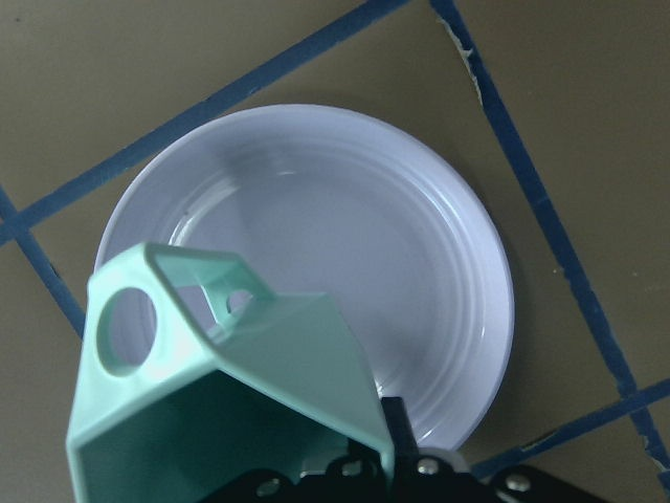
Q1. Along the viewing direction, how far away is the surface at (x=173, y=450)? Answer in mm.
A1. 162 millimeters

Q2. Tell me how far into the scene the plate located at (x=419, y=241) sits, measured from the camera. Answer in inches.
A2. 9.5 inches

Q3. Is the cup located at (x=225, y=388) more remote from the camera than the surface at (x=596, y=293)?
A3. No

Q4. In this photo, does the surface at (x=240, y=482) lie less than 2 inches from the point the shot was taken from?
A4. No

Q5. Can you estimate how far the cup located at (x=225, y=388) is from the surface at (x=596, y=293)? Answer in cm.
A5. 18.7 centimeters

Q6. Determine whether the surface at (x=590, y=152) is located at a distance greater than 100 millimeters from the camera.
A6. Yes

